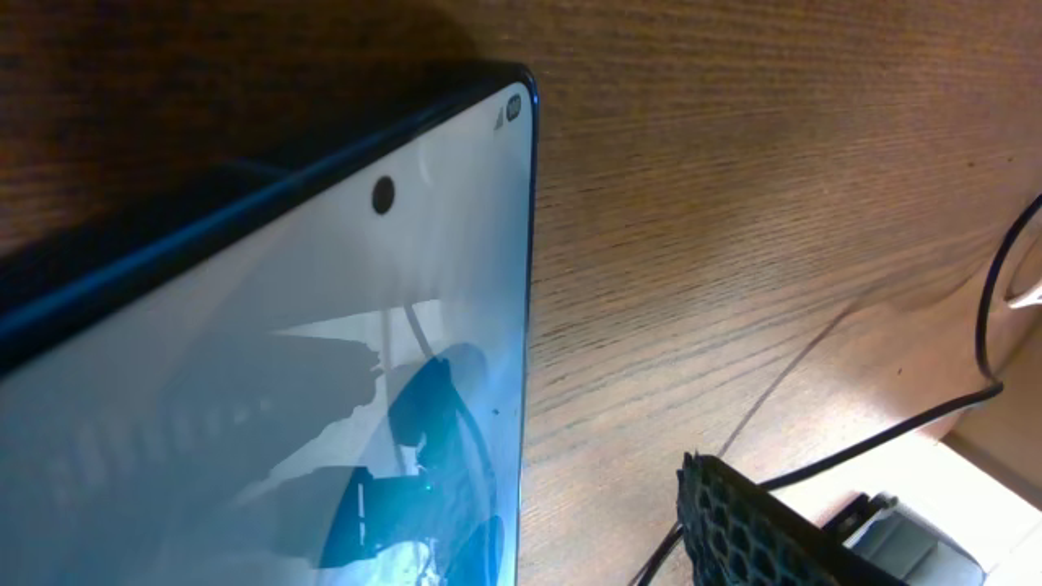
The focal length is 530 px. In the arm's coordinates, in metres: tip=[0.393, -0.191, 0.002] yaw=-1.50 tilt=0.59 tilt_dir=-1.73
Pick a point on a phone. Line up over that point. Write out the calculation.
Phone: at (266, 332)
Going straight down, the gripper lands at: (491, 447)
Error right in the image ≈ -0.032 m
Error up in the image ≈ 0.043 m
Image right, in the arm's axes = (cos(yaw), sin(yaw)) = (cos(-1.50), sin(-1.50)) = (0.071, -0.997)
Image up, in the arm's axes = (-sin(yaw), cos(yaw)) = (0.997, 0.071)
Move = error right * image right + error up * image up = -0.032 * (0.071, -0.997) + 0.043 * (0.997, 0.071) = (0.041, 0.035) m
Target = tip + move = (0.393, -0.191) + (0.041, 0.035) = (0.434, -0.156) m
Length of the move = sqrt(0.041^2 + 0.035^2) = 0.054 m
Already lined up (within 0.02 m)? 0.054 >= 0.02, so no
